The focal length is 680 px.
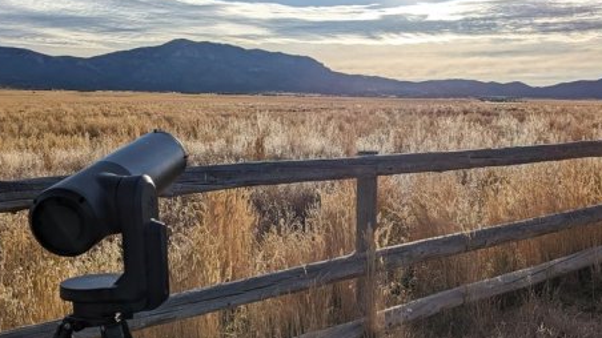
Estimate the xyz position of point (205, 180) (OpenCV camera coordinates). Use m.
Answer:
(-0.49, 0.06, 3.53)

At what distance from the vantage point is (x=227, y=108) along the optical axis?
48403mm

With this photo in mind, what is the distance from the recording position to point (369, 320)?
4260 millimetres

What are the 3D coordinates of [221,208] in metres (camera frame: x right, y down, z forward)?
(-0.56, 0.28, 4.81)

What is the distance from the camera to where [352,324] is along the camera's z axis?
4.29 meters

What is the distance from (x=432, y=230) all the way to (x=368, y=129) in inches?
588

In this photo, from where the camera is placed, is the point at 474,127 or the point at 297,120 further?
the point at 297,120

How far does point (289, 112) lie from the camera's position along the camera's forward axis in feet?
129

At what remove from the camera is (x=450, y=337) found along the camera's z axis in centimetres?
463

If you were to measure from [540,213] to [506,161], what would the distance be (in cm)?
151

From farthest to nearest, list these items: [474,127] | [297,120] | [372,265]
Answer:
[297,120] → [474,127] → [372,265]

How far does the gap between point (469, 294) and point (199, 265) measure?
6.46ft

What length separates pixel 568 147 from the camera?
5.77 metres

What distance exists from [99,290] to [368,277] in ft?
9.35

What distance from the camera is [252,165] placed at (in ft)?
12.2

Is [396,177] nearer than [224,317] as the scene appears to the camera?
No

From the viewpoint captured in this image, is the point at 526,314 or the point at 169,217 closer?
the point at 526,314

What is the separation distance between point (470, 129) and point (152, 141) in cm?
1737

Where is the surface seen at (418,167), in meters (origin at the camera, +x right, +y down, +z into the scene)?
(0.80, -0.01, 4.56)

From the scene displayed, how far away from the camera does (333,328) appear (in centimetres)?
424

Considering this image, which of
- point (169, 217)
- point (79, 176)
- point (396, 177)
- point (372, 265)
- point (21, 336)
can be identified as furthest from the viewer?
point (396, 177)

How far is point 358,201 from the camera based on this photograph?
14.3 feet

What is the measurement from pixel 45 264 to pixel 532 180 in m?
5.21
